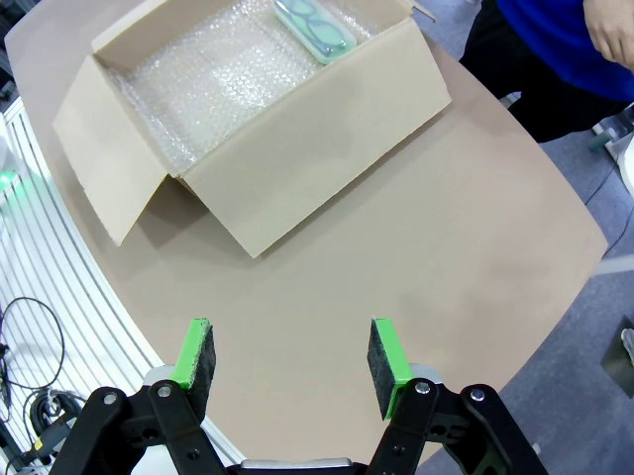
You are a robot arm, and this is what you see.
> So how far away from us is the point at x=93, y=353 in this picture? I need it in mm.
554
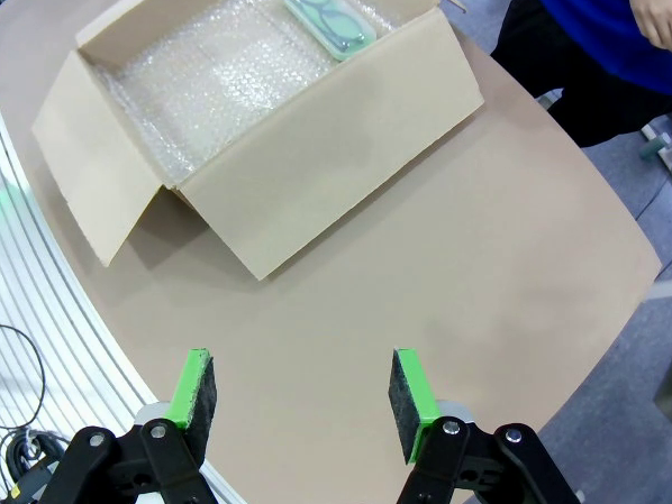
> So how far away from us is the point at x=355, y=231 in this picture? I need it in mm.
442
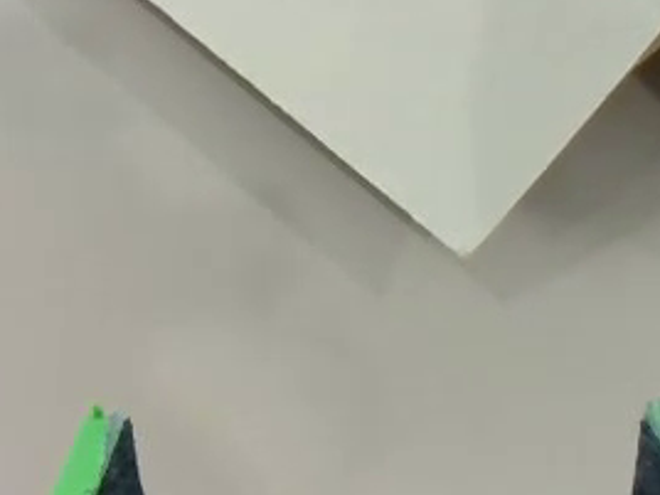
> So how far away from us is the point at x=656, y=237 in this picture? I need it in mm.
396
